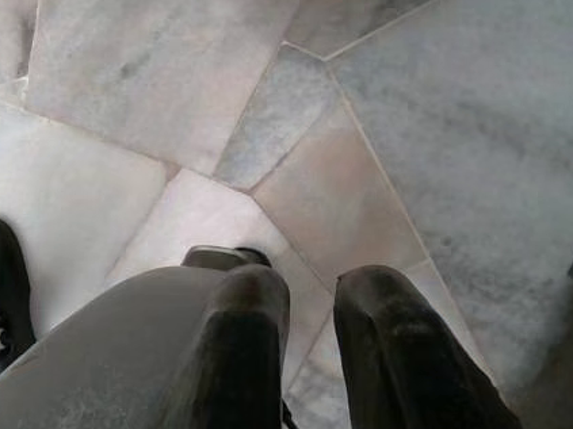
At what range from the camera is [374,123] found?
631mm

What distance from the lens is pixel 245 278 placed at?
9.1 centimetres

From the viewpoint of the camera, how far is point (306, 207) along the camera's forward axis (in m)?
0.633

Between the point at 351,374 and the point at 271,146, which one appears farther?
the point at 271,146

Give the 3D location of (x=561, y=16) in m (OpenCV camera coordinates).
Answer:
(0.311, -0.222, 0.634)

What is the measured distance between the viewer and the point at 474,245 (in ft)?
2.083

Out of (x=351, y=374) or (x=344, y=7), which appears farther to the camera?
(x=344, y=7)

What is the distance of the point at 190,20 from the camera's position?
62.8cm

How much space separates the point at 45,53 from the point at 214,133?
0.212 metres

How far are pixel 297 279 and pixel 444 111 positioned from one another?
0.840 feet

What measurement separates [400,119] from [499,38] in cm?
14.3

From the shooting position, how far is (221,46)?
62.8 cm

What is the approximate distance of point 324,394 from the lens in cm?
63.5

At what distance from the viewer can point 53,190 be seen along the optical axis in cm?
62.9

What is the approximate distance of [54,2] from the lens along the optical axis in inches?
24.64

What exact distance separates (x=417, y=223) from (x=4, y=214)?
1.579 feet

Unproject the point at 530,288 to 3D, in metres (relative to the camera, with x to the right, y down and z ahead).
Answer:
(0.286, 0.088, 0.637)

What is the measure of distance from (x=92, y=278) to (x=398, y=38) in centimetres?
44.7

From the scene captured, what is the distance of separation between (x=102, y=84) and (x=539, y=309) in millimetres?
571

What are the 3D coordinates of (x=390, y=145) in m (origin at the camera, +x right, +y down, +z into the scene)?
(0.119, -0.078, 0.632)

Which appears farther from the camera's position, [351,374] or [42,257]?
[42,257]
